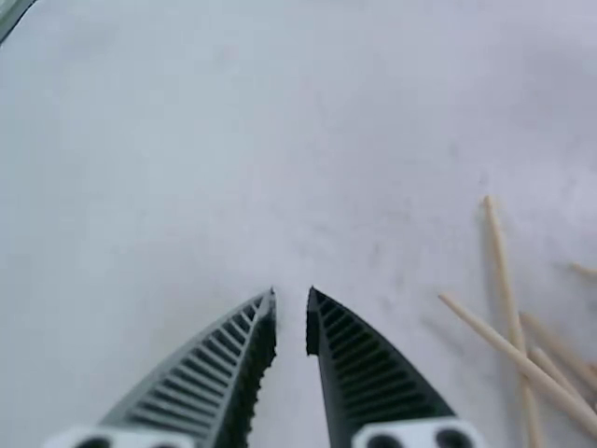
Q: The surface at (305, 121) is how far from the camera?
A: 252 millimetres
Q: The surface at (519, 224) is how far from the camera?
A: 192 millimetres
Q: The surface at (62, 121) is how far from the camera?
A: 316 millimetres
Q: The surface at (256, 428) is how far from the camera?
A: 179 millimetres
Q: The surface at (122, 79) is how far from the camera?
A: 322 millimetres
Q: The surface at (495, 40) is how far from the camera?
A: 244 millimetres
